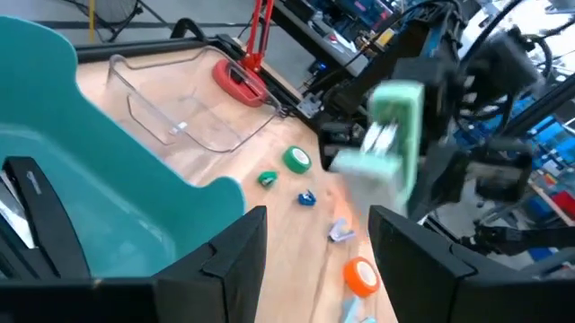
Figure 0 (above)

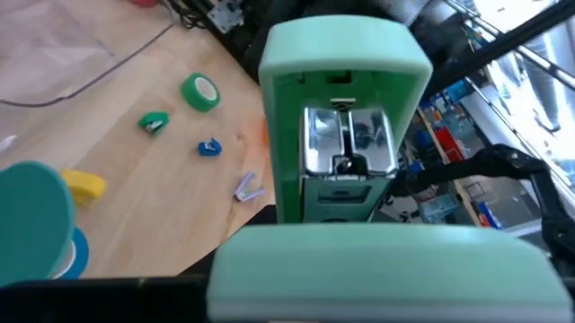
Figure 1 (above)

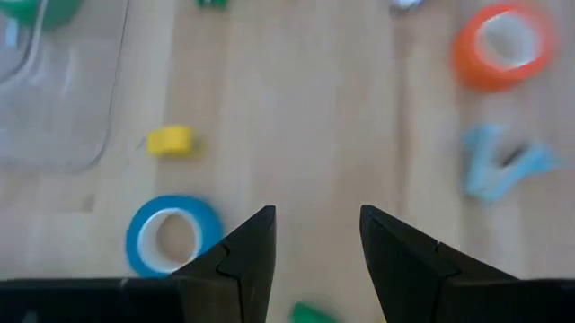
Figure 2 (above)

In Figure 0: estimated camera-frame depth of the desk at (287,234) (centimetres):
47.2
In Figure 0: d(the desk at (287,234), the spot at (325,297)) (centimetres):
10.9
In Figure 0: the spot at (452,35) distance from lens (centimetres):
42.8
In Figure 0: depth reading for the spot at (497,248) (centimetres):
83.2
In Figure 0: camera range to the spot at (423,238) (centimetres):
7.7
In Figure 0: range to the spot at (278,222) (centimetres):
47.6
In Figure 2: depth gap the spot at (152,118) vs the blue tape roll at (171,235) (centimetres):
3.2
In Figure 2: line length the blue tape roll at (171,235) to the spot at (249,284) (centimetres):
15.6
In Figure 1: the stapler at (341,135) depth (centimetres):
6.5
